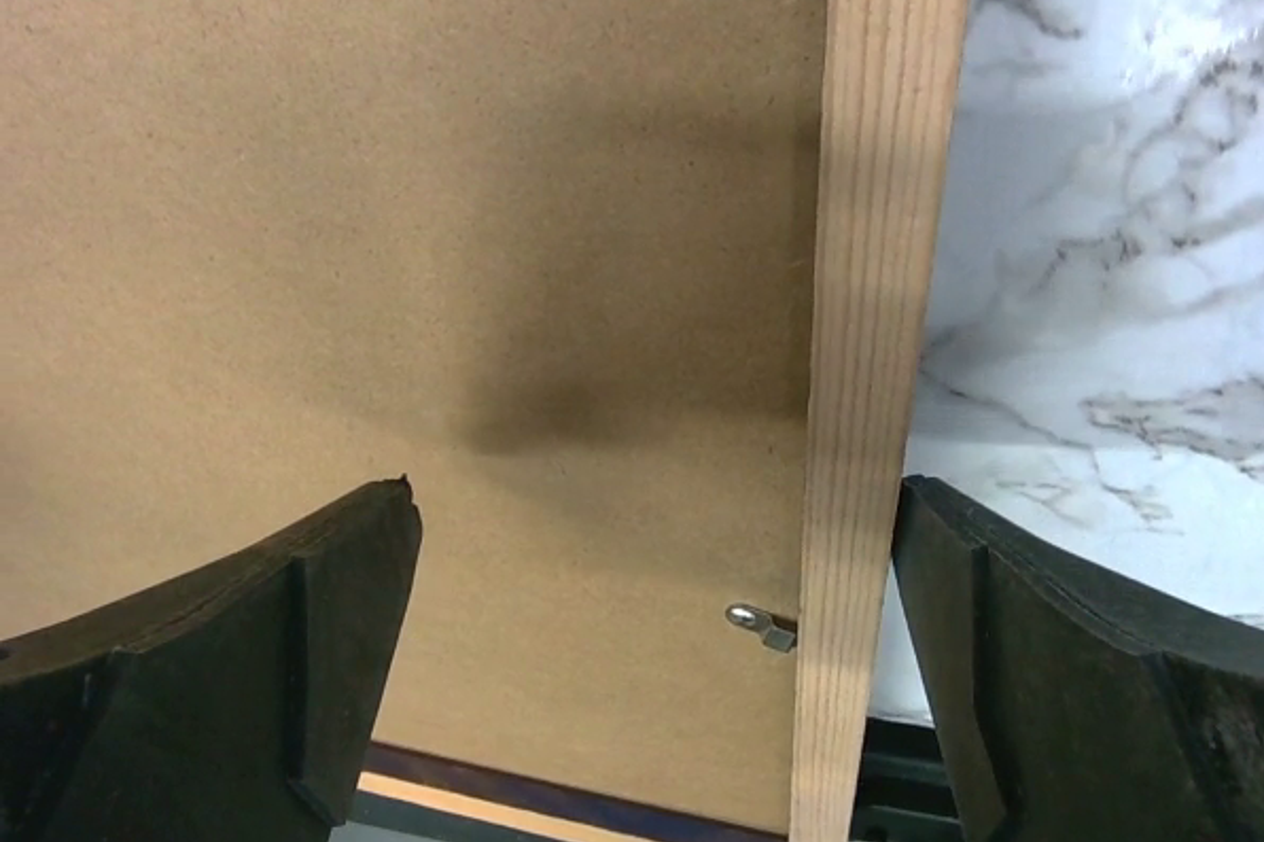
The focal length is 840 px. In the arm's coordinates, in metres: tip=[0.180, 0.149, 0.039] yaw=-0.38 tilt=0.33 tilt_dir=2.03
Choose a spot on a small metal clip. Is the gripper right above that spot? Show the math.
Small metal clip: pixel (775, 628)
Going straight down, the gripper lands at: (673, 439)
Error right in the picture ≈ 0.023 m
Error up in the picture ≈ -0.050 m
Picture right, in the arm's axes = (cos(yaw), sin(yaw)) = (cos(-0.38), sin(-0.38)) = (0.929, -0.371)
Picture up, in the arm's axes = (-sin(yaw), cos(yaw)) = (0.371, 0.929)
Move = error right × picture right + error up × picture up = 0.023 × (0.929, -0.371) + (-0.050) × (0.371, 0.929) = (0.003, -0.055) m
Goal = tip + move = (0.180, 0.149) + (0.003, -0.055) = (0.183, 0.094) m
Length of the move = √(0.003² + (-0.055)²) = 0.055 m
Lined up (within 0.02 m)? 0.055 ≥ 0.02, so no
